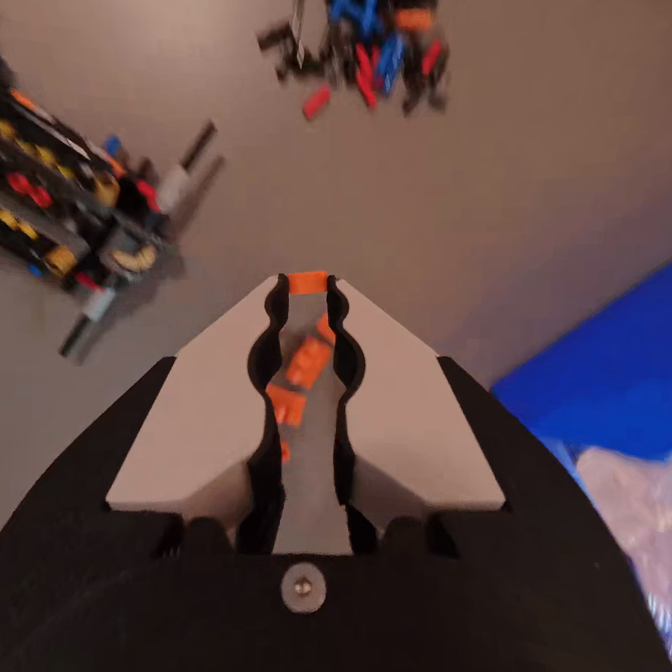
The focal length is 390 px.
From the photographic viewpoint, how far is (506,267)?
0.220m

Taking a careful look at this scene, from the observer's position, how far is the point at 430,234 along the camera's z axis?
0.207 m

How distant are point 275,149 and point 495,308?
0.145 metres

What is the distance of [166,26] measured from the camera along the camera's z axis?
16.3 centimetres

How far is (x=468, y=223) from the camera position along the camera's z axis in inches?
8.30

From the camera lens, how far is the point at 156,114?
16.9 cm

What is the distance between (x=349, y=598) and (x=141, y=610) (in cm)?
2.5

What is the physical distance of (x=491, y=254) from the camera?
217 mm

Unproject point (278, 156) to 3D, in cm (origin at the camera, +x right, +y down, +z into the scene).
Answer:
(-2.9, -8.8, 18.4)

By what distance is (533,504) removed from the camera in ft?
0.221

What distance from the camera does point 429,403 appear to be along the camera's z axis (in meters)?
0.084

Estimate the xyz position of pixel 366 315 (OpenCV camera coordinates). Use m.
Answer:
(0.008, -0.006, 0.110)

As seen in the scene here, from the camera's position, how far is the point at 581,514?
67 mm

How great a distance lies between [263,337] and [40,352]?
0.145 meters

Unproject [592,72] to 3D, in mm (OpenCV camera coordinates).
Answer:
(134, -140, 210)
